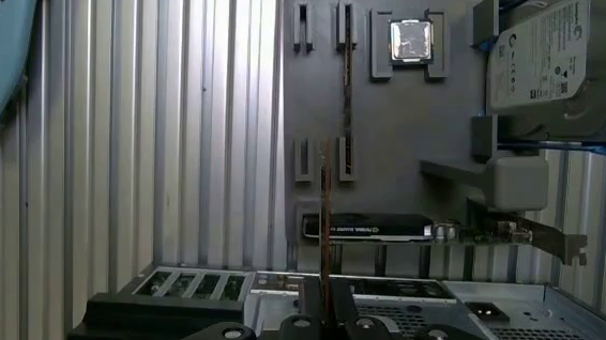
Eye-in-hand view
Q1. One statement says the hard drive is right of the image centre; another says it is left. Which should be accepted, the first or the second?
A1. the first

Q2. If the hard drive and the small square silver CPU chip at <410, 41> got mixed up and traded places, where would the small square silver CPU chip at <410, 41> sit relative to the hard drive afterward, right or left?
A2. right

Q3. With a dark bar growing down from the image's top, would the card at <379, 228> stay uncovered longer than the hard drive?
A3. yes

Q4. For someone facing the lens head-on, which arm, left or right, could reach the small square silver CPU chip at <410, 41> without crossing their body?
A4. left

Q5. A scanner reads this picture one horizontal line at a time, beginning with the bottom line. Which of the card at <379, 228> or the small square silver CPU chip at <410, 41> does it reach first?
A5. the card

